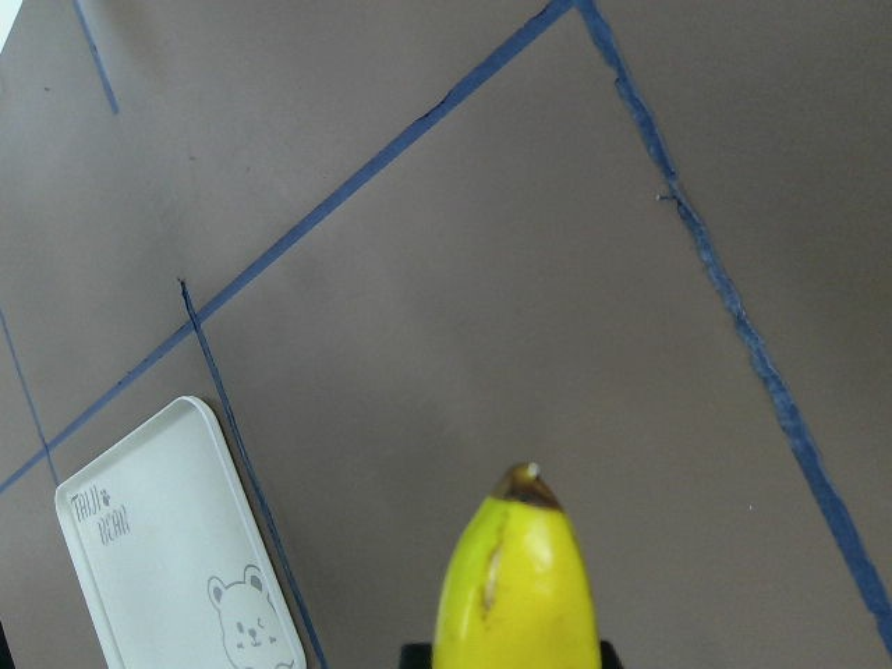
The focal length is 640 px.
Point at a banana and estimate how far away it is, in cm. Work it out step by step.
Pixel: (516, 598)
Edges: (449, 565), (583, 565)
Size in the image = 583 - 449 = 134 px
True size ~ 2.7 cm
Depth = focal length * true size / size in the image = 640 * 2.7 / 134 = 12.9 cm
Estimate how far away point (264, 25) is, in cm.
44.5
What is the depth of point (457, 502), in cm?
40.3
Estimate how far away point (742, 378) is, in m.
0.291
